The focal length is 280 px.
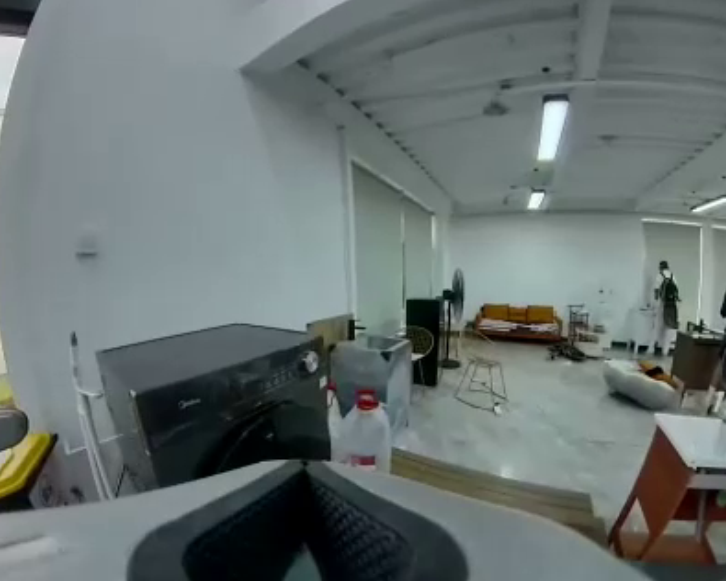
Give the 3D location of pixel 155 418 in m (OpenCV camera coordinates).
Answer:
(-0.390, 0.241, 0.399)

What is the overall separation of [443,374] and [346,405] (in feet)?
6.698

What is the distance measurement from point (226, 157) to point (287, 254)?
0.704 metres

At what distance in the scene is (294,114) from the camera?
1.826 m

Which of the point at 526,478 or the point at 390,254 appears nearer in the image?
the point at 526,478

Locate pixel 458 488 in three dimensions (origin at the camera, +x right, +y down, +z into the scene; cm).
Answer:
(60.6, 112.6, 138.8)

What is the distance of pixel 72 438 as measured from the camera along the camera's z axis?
61.3cm

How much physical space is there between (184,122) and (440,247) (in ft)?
16.974

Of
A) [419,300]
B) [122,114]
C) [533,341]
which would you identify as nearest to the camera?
[122,114]

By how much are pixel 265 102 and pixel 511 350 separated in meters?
5.170

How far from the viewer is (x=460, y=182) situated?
4634 millimetres

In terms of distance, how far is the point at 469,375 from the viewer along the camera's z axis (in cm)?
360.0

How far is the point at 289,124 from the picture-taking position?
5.835 ft

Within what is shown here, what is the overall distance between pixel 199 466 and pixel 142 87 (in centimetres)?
155.2

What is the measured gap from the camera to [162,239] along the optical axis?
1.037m

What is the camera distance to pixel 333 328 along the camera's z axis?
2200 mm

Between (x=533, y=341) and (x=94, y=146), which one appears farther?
(x=533, y=341)

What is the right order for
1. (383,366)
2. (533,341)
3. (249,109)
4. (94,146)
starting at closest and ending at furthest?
1. (94,146)
2. (249,109)
3. (383,366)
4. (533,341)

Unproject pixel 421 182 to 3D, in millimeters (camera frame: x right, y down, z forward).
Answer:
(930, -1655, 4260)

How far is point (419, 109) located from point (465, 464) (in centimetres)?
300.6

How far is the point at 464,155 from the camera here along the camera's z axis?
11.446 ft

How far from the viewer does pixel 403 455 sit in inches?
68.89
